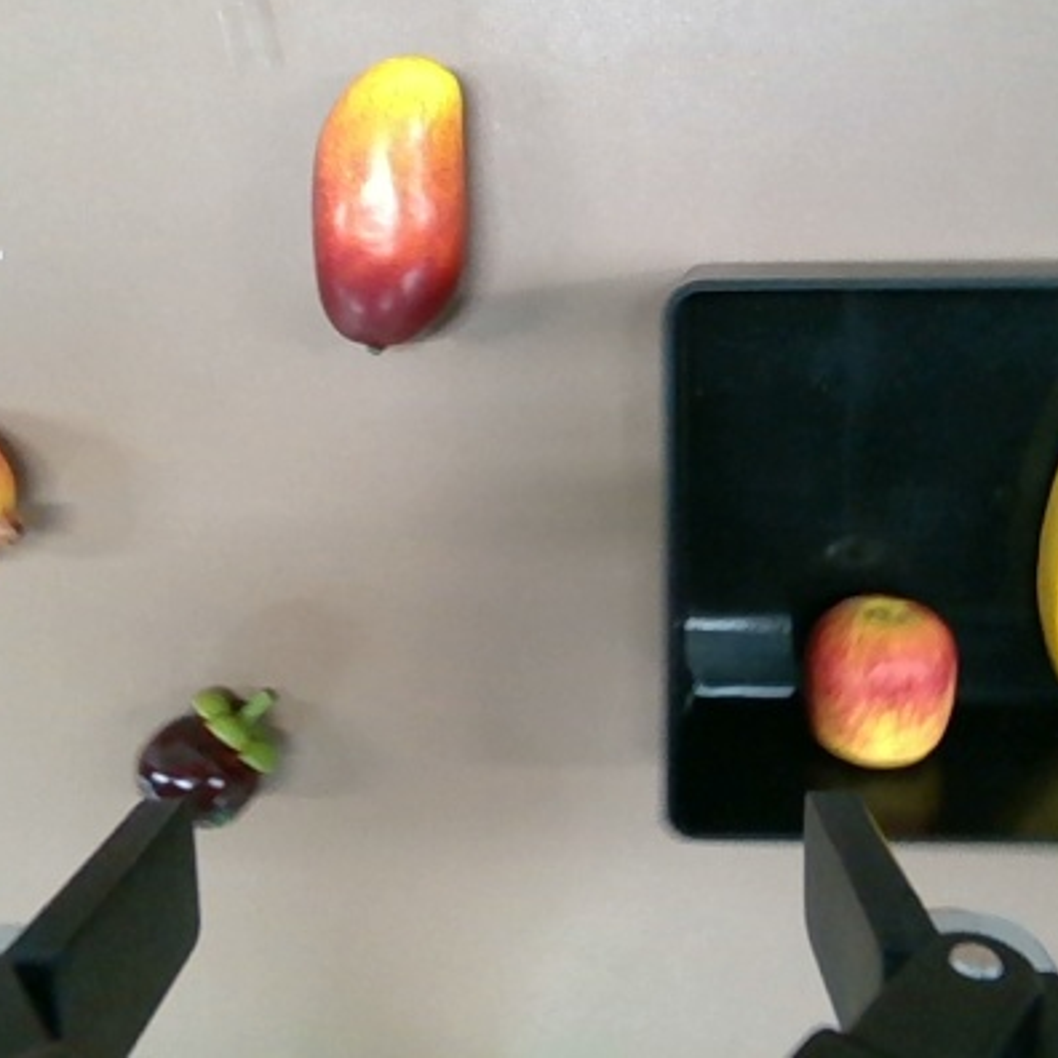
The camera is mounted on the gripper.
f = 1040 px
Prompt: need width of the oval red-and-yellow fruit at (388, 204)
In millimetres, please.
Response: 64 millimetres

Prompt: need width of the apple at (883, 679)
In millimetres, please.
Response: 69 millimetres

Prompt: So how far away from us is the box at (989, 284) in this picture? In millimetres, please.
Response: 424 millimetres

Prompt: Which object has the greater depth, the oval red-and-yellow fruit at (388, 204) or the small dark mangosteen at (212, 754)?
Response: the small dark mangosteen

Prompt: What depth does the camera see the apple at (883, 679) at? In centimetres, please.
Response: 45.9 centimetres

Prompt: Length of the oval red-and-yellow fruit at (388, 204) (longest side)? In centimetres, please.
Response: 11.7 centimetres

